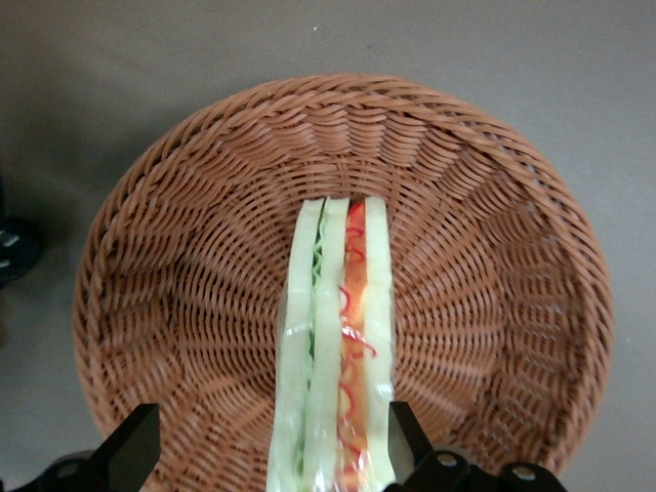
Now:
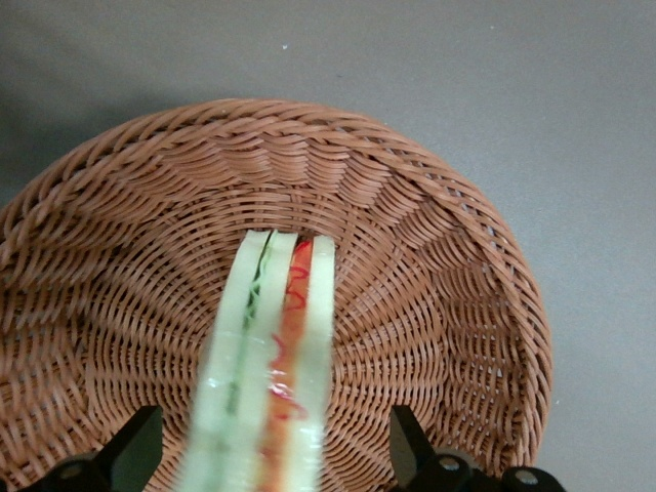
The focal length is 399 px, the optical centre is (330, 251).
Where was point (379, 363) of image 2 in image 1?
[438, 312]
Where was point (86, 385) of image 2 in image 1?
[181, 355]
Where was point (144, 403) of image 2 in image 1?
[230, 367]
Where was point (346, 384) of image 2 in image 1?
[409, 335]
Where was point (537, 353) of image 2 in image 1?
[593, 283]
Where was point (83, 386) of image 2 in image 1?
[179, 356]
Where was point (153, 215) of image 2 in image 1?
[218, 199]
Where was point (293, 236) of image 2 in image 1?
[345, 200]
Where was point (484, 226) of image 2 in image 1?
[524, 164]
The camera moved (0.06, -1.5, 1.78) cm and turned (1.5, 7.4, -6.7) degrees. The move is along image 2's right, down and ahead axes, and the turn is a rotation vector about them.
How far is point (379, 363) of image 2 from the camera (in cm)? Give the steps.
Match in image 1: (438, 312)
Lens distortion: small
Without the rotation = (438, 312) rotated by (-1.5, -7.4, 6.7) degrees = (377, 330)
Disparity in y = 330 - 363 = -33 px
Pixels from centre = 330 - 251 = 79 px
Depth = (focal length × move down - pixels from centre × move ahead) / disparity = (399 × (-1.5) - 79 × 1.78) / (-33) = (-598.5 - 140.62) / (-33) = -739.12 / (-33) = 22.4 cm
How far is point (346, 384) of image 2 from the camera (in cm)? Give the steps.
Match in image 1: (409, 335)
Lens distortion: small
Without the rotation = (409, 335) rotated by (-1.5, -7.4, 6.7) degrees = (346, 350)
Disparity in y = 350 - 384 = -34 px
Pixels from centre = 350 - 251 = 99 px
Depth = (focal length × move down - pixels from centre × move ahead) / disparity = (399 × (-1.5) - 99 × 1.78) / (-34) = (-598.5 - 176.22) / (-34) = -774.72 / (-34) = 22.8 cm
